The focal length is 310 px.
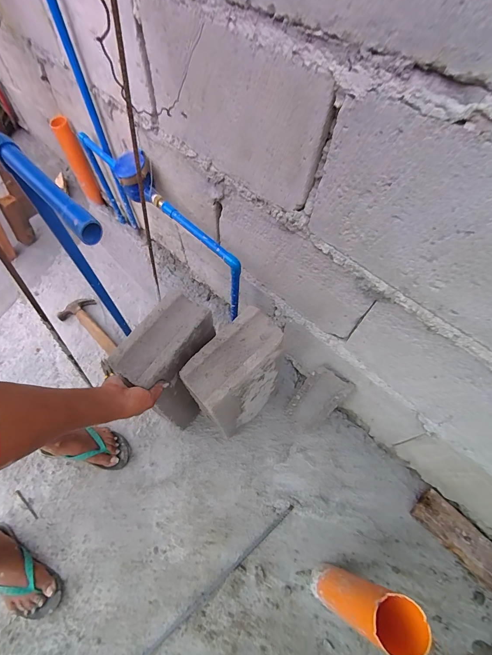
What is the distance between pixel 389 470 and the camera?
83.3 cm

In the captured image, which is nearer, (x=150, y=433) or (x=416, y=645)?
(x=416, y=645)

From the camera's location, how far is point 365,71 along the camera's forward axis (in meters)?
0.381

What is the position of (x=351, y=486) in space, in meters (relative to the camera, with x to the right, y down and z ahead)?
(0.276, 0.435, 0.808)

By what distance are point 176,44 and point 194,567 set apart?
3.467ft

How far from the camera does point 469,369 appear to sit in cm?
49.3

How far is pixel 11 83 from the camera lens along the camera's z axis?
4.141 ft

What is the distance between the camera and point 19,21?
902 mm

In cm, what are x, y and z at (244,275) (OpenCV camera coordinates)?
(-1.2, -12.3, 82.0)

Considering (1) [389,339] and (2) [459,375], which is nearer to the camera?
(2) [459,375]

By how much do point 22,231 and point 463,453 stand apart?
1.529m

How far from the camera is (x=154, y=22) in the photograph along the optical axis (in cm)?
55.0

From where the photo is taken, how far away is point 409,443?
735mm

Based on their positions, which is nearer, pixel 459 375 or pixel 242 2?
pixel 242 2

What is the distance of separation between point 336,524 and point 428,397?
1.389ft

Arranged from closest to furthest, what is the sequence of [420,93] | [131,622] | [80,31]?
[420,93], [131,622], [80,31]

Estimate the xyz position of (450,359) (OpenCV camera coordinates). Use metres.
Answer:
(0.306, 0.057, 0.505)

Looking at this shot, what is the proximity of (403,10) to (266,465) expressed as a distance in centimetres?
83.4

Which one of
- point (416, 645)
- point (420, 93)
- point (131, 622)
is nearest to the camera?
point (420, 93)

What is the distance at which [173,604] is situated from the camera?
636 mm

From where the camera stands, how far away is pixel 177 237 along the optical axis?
99.3 centimetres

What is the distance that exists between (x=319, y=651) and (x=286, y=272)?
0.850 meters

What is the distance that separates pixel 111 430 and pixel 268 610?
0.604 metres
